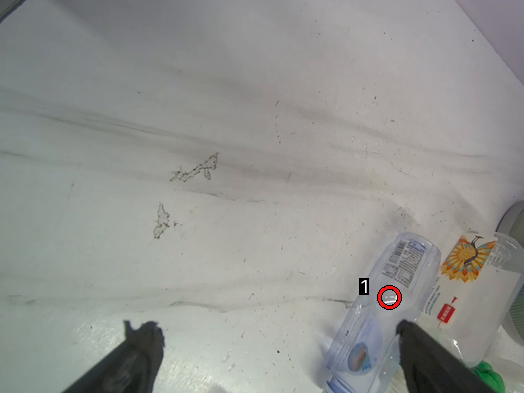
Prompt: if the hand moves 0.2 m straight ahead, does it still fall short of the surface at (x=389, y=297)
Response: no

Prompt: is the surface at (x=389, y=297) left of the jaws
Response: no

